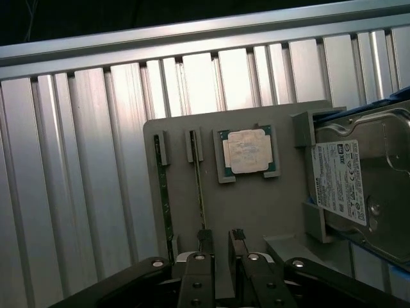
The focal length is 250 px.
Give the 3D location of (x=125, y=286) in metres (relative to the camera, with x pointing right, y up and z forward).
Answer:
(-0.026, -0.043, 0.084)

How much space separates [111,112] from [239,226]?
0.616 ft

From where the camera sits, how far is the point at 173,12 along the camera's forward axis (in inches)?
42.20

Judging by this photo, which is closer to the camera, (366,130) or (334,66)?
(366,130)

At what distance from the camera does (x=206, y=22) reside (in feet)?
0.91

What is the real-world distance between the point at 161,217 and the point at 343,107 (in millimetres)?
213

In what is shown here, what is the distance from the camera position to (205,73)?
27.8cm

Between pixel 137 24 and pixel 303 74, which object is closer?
pixel 303 74

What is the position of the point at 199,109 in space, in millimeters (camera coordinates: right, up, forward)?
(-5, 52, 277)

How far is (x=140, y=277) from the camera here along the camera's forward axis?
0.09m

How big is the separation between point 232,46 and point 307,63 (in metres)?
0.09

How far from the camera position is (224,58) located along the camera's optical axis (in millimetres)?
278

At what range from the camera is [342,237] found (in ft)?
0.75

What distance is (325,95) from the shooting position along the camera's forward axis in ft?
0.92

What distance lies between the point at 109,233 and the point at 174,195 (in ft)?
0.28

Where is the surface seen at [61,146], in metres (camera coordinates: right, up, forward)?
(-0.156, 0.012, 0.275)

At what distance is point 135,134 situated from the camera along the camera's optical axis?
0.28m

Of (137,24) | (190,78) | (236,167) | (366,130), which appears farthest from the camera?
(137,24)

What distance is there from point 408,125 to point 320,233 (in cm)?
13.8

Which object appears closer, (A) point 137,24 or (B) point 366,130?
(B) point 366,130

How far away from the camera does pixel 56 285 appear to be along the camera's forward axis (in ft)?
0.90

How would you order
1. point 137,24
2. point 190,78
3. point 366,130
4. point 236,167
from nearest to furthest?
point 366,130
point 236,167
point 190,78
point 137,24

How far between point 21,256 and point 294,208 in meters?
0.30
